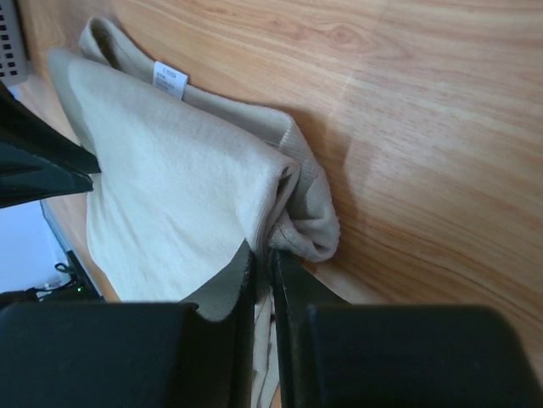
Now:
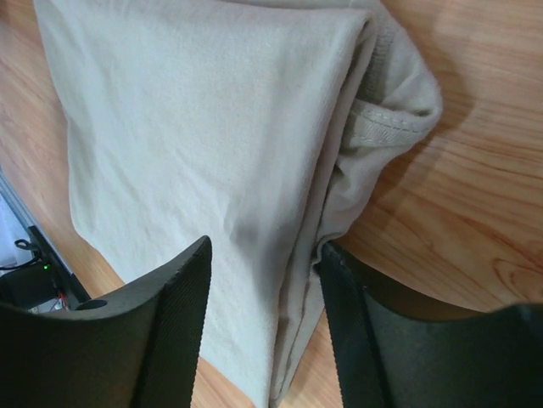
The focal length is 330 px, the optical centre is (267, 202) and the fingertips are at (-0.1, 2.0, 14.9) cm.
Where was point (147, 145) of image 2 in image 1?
[144, 207]
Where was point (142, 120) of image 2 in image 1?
[137, 190]
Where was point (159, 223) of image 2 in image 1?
[153, 270]
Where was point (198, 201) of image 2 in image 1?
[181, 261]
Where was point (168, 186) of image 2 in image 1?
[159, 243]
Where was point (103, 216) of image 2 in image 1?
[112, 253]
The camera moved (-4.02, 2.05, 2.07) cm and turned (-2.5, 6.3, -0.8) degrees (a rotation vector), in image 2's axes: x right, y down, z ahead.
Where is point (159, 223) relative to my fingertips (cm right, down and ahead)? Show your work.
In image 1: (153, 270)
Lens distortion: small
With the camera's turn undone = (153, 270) rotated by (2.5, -6.3, 0.8) degrees = (111, 256)
Disparity in x = 111 - 159 = -48 px
Pixels from centre = 111 - 267 = -156 px
Depth = (focal length * move right - pixels from centre * move ahead) / disparity = (330 * (-4.02) - (-156) * 2.07) / (-48) = (-1326.6 - (-322.92)) / (-48) = -1003.68 / (-48) = 20.9 cm
Right of the camera = (x - centre x) * depth / focal length = (159 - 267) * 20.9 / 330 = -6.8 cm
Down from the camera = (y - centre y) * depth / focal length = (223 - 202) * 20.9 / 330 = 1.3 cm
From the fingertips = (right, down, depth) - fingertips = (-6.8, 1.3, 20.9) - (-0.1, 2.0, 14.9) = (-6.7, -0.7, 6.0) cm
Would closing now pinch that exact spot? no
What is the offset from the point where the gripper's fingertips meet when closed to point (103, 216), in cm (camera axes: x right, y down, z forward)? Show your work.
In image 1: (112, 253)
Lens distortion: small
With the camera's turn undone = (112, 253) rotated by (2.5, -6.3, 0.8) degrees = (66, 238)
Disparity in x = 66 - 103 = -37 px
Pixels from centre = 66 - 267 = -201 px
Depth = (focal length * move right - pixels from centre * move ahead) / disparity = (330 * (-4.02) - (-201) * 2.07) / (-37) = (-1326.6 - (-416.07)) / (-37) = -910.53 / (-37) = 24.6 cm
Right of the camera = (x - centre x) * depth / focal length = (103 - 267) * 24.6 / 330 = -12.2 cm
Down from the camera = (y - centre y) * depth / focal length = (216 - 202) * 24.6 / 330 = 1.0 cm
From the fingertips = (right, down, depth) - fingertips = (-12.2, 1.0, 24.6) - (-0.1, 2.0, 14.9) = (-12.1, -1.0, 9.7) cm
Would closing now pinch that exact spot? no
